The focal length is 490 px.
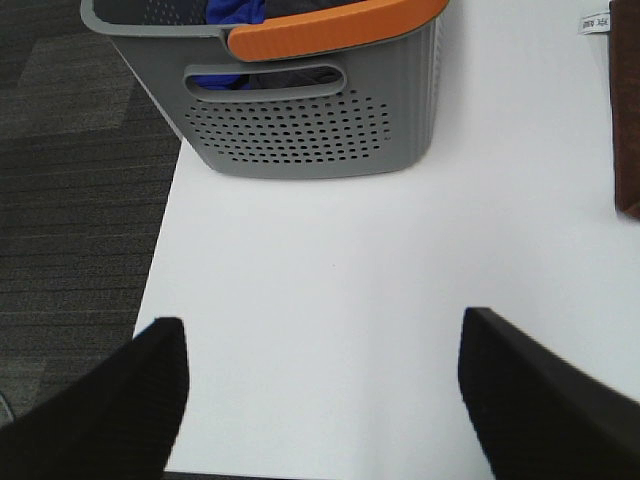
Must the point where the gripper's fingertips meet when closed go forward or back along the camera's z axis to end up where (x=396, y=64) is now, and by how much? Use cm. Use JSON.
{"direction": "forward", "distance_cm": 21.8}

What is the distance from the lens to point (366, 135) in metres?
0.409

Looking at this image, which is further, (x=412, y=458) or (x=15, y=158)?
(x=15, y=158)

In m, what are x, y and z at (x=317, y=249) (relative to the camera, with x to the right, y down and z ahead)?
(-0.001, 0.028, 0.441)

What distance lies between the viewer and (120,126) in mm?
1625

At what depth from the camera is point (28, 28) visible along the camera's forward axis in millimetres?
2020

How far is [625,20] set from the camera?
0.491 meters

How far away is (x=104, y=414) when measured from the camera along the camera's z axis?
0.078 meters

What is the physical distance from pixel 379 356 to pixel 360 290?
5.7cm

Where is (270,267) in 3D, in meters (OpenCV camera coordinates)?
(-0.043, 0.044, 0.442)

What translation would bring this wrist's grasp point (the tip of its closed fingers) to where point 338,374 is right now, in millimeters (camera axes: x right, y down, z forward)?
(16, 89, 261)

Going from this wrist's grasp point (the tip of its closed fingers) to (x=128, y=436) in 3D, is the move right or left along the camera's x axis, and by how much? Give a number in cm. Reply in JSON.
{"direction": "left", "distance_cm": 3.3}

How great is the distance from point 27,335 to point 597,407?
1502mm

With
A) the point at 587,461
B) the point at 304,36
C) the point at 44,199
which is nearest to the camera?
the point at 587,461

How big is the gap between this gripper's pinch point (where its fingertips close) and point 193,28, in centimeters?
26.3

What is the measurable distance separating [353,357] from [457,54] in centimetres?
33.6

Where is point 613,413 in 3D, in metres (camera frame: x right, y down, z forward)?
(0.044, 0.029, 0.074)

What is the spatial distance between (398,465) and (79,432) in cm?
31.8

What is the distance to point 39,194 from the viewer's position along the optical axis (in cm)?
155.1

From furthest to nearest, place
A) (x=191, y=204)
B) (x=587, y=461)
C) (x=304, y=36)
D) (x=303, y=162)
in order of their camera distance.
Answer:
(x=191, y=204) > (x=303, y=162) > (x=304, y=36) > (x=587, y=461)

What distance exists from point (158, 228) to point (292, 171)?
3.345 feet

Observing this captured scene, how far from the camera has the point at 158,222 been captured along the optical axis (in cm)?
139.9

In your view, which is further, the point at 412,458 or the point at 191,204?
the point at 191,204

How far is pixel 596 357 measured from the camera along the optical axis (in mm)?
352

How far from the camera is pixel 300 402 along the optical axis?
14.86 inches

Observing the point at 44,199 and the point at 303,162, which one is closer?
the point at 303,162

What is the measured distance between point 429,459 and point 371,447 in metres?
0.040
